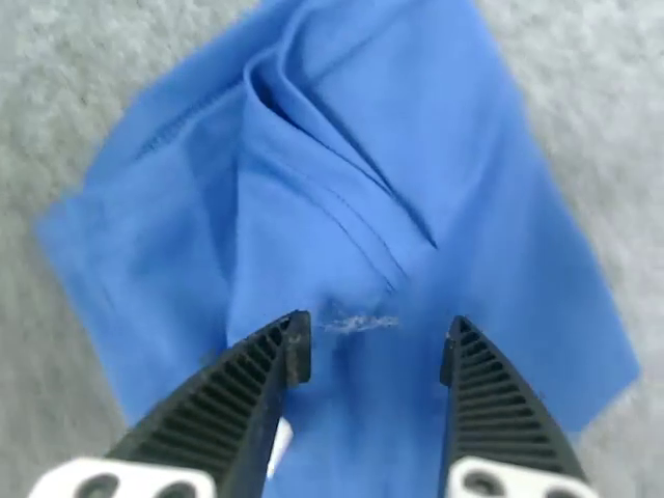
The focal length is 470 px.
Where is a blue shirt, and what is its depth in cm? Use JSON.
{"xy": [352, 197], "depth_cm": 15.3}
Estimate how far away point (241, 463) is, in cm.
8.1
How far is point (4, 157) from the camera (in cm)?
15.2
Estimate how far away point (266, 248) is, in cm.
15.1
